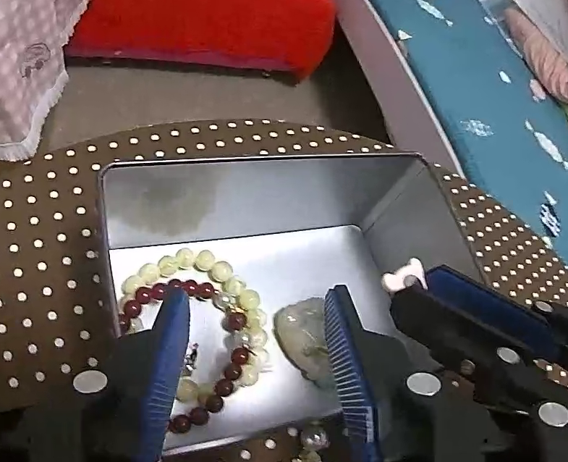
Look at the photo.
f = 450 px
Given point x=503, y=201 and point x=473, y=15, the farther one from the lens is point x=473, y=15.
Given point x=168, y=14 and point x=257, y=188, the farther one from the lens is point x=168, y=14.
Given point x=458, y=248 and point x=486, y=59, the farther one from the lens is point x=486, y=59.
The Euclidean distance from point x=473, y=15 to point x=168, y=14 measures ninety-eight centimetres.
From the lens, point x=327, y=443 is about nineteen centimetres away.
